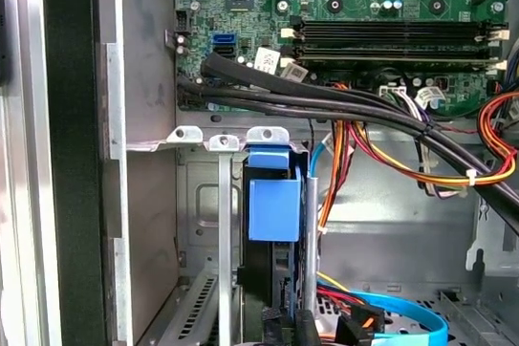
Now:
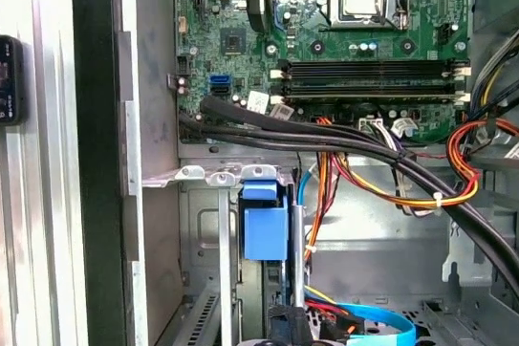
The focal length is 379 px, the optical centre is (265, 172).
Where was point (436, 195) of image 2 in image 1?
[469, 172]
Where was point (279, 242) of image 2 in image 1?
[290, 219]
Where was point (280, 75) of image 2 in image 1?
[292, 34]
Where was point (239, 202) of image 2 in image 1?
[243, 172]
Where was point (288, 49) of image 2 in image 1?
[301, 6]
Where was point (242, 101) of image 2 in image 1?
[248, 64]
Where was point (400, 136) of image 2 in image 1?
[424, 107]
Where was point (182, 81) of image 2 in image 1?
[181, 40]
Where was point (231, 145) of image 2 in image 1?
[236, 113]
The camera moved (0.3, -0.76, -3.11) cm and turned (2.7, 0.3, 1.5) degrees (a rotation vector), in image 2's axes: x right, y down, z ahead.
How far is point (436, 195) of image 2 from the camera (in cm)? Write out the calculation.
Same point in image 1: (469, 172)
Lens distortion: small
Without the rotation = (469, 172) rotated by (-2.7, -0.3, -1.5) degrees = (467, 185)
Disparity in x = 467 − 436 = 31 px
Pixels from centre = 467 − 265 = 202 px
Depth = (focal length × move right − pixels from centre × move ahead) / disparity = (379 × 0.3 − 202 × (-3.11)) / 31 = (113.7 − (-628.22)) / 31 = 741.92 / 31 = 23.9 cm
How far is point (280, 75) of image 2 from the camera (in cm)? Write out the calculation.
Same point in image 1: (292, 34)
Lens distortion: small
Without the rotation = (292, 34) rotated by (-2.7, -0.3, -1.5) degrees = (286, 53)
Disparity in y = 53 − 75 = -22 px
Pixels from centre = 53 − 172 = -119 px
Depth = (focal length × move down − pixels from centre × move ahead) / disparity = (379 × (-0.76) − (-119) × (-3.11)) / (-22) = (-288.04 − 370.09) / (-22) = -658.13 / (-22) = 29.9 cm
